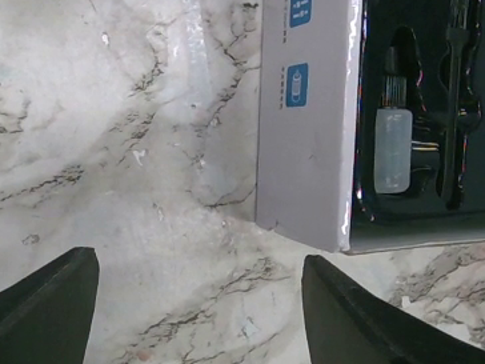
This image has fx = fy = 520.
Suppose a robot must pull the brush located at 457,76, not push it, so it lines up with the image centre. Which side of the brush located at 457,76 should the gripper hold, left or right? left
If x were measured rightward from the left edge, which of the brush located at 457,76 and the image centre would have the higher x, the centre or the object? the object
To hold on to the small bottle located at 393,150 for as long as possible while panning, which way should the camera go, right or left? right
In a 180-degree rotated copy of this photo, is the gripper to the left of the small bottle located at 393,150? no
